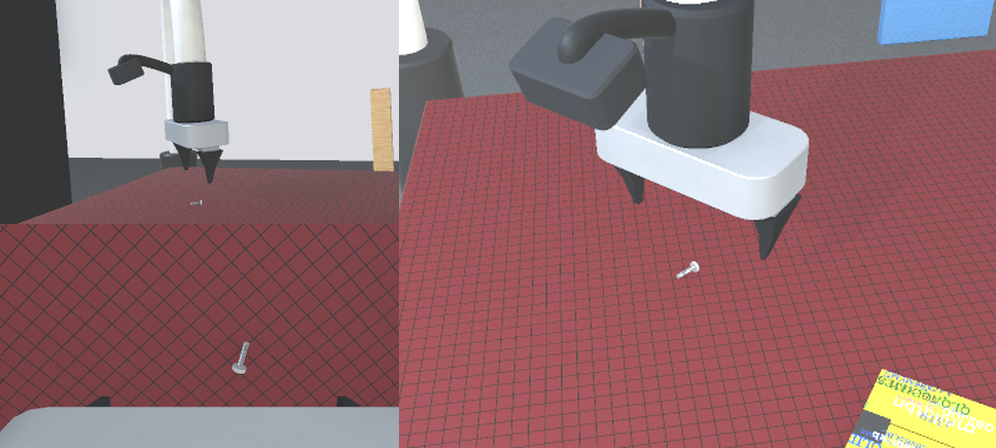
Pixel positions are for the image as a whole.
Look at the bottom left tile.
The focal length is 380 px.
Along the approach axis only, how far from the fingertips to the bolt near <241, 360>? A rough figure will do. 0.04 m.
